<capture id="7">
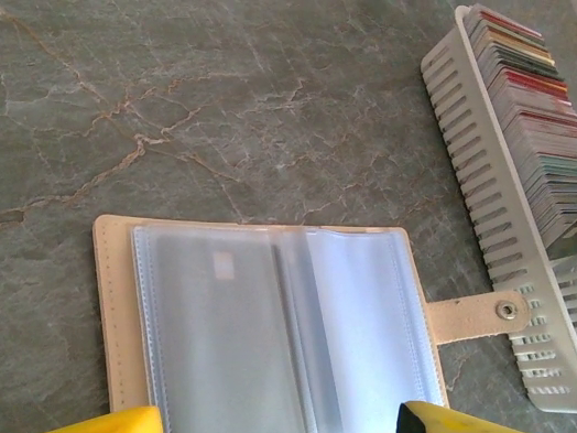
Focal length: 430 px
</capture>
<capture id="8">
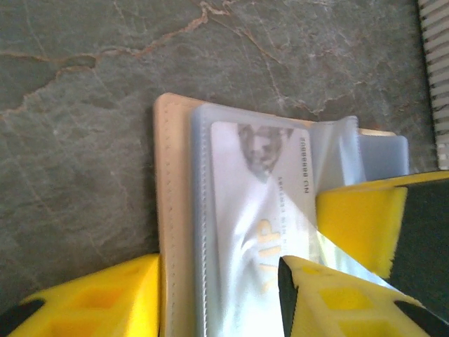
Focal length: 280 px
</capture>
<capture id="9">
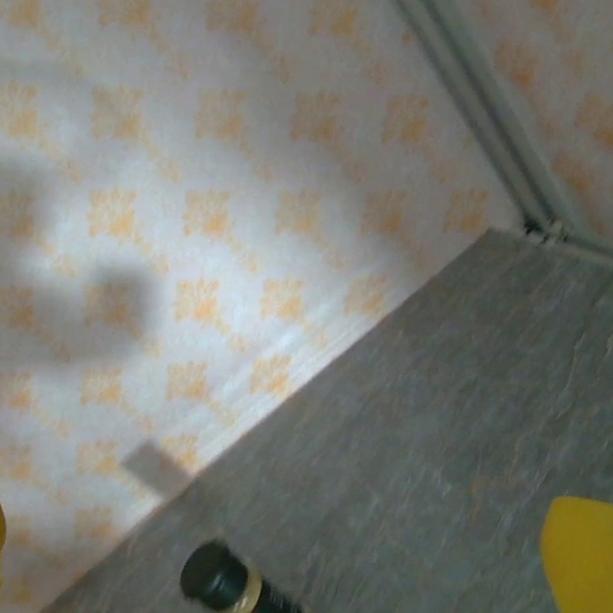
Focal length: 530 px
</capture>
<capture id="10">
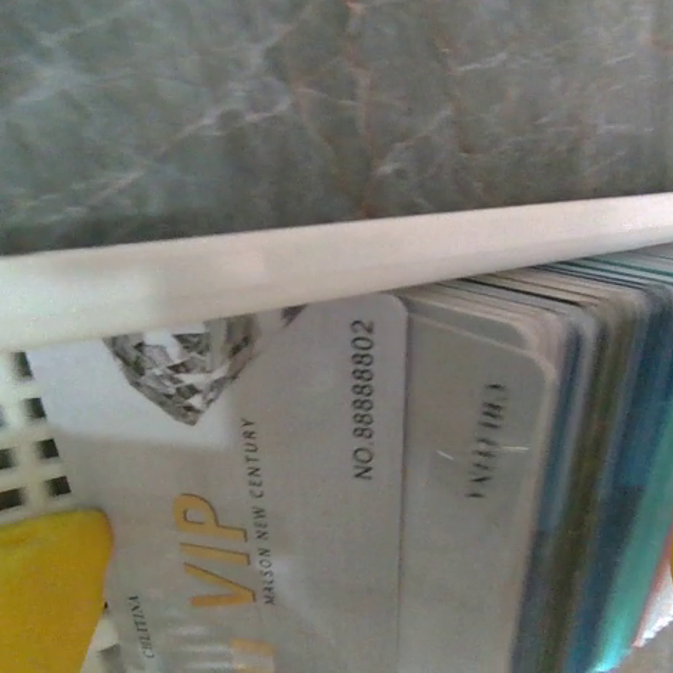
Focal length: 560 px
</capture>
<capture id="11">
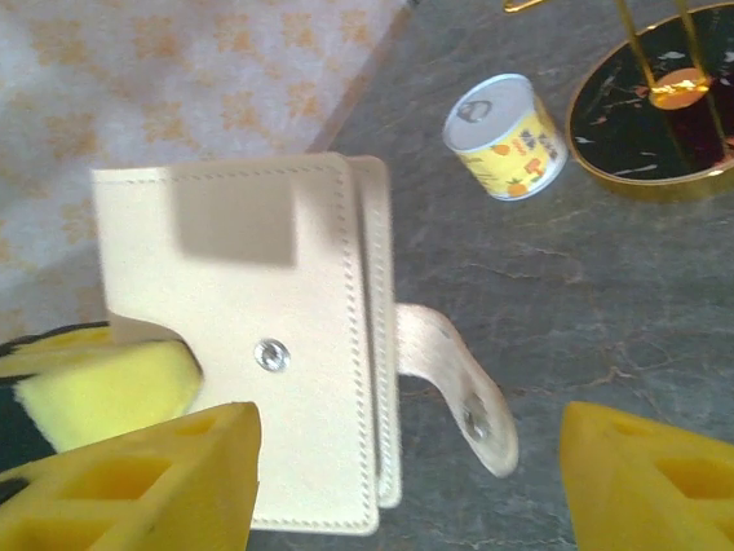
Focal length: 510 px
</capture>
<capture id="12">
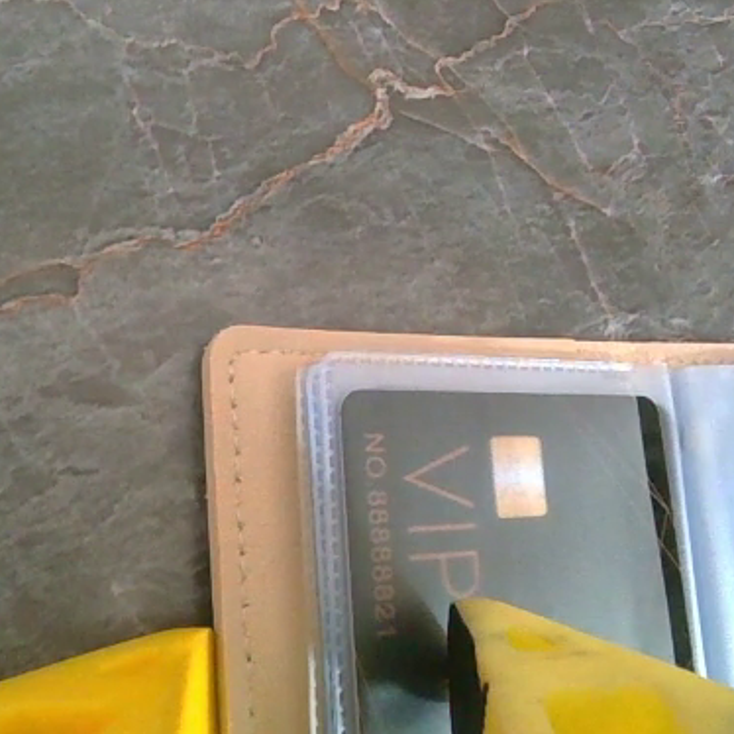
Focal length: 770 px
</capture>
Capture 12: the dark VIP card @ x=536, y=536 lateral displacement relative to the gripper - right by 26 mm
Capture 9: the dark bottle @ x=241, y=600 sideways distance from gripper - left by 21 mm
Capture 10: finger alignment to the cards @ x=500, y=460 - right by 13 mm, then up by 27 mm
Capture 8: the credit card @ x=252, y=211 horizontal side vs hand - right
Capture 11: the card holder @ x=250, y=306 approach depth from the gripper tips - 43 mm
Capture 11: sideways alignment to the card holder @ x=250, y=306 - left by 43 mm
